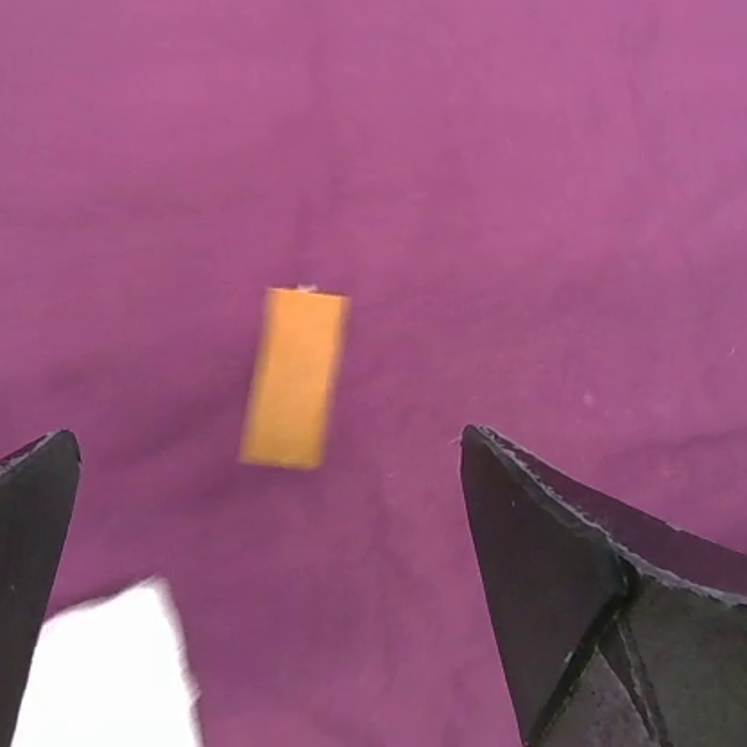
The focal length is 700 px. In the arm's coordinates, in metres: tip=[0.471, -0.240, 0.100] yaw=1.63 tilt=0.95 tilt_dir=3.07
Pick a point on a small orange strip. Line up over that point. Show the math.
Small orange strip: at (300, 353)
Going straight down, the gripper lands at: (237, 421)
Gap right in the image ≈ 0.019 m
Gap up in the image ≈ 0.022 m
Image right, in the arm's axes = (cos(yaw), sin(yaw)) = (cos(1.63), sin(1.63)) = (-0.059, 0.998)
Image up, in the arm's axes = (-sin(yaw), cos(yaw)) = (-0.998, -0.059)
Move = gap right × image right + gap up × image up = 0.019 × (-0.059, 0.998) + 0.022 × (-0.998, -0.059) = (-0.023, 0.018) m
New position = tip + move = (0.471, -0.240) + (-0.023, 0.018) = (0.448, -0.222) m
Distance to move = √((-0.023)² + 0.018²) = 0.029 m
Lined up before moving (within 0.02 m)? 0.029 ≥ 0.02, so no
